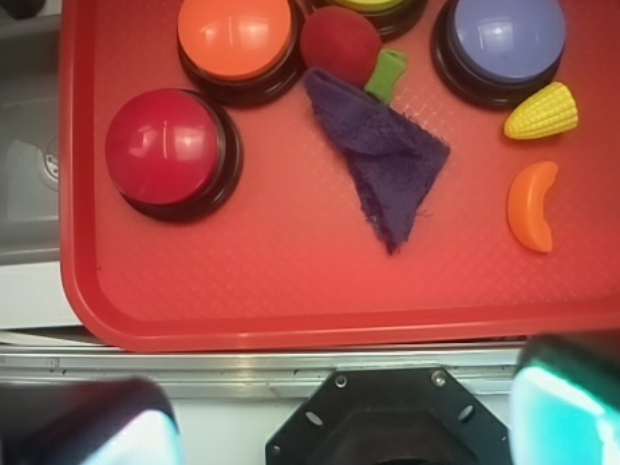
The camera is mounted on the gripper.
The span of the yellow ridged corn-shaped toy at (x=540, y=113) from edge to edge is 2.6 cm.
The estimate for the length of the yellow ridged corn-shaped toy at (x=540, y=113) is 4.6 cm.
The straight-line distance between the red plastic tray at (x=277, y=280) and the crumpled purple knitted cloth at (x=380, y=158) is 10.2 cm.
